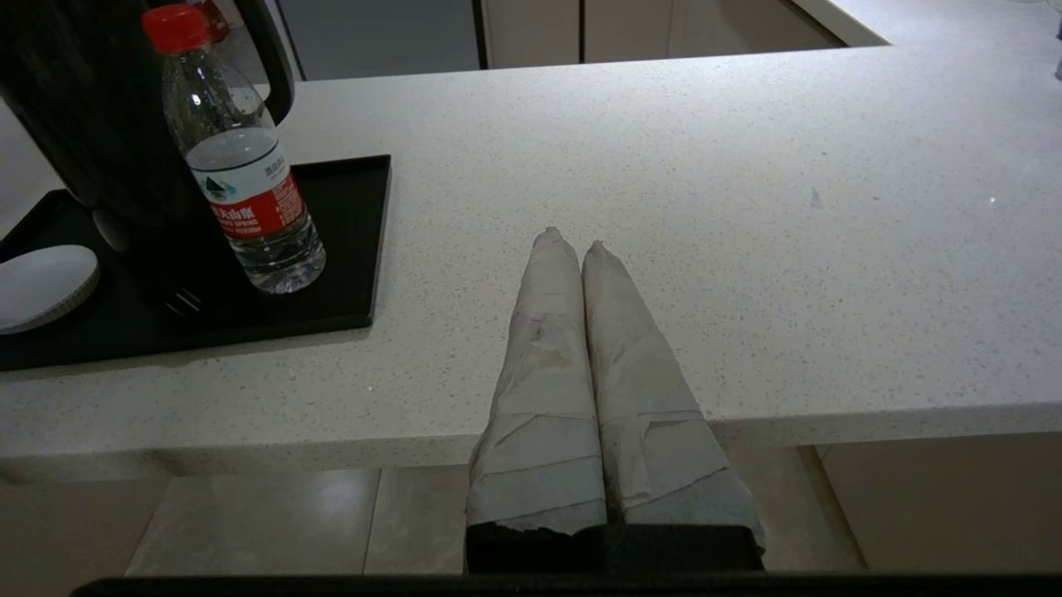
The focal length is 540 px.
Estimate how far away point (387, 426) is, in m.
0.355
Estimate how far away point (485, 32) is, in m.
1.819
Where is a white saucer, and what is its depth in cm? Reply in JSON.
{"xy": [50, 276], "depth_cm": 46.5}
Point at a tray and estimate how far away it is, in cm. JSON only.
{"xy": [116, 328], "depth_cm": 42.3}
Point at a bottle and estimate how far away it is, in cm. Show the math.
Position in the image: (219, 118)
Edges: (190, 168), (273, 124)
Apparent size = sqrt((273 - 190)**2 + (168 - 124)**2) = 94 px
True size ~ 6.4 cm
Depth = focal length * true size / apparent size = 540 * 6.4 / 94 = 36.8 cm
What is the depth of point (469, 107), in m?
0.683
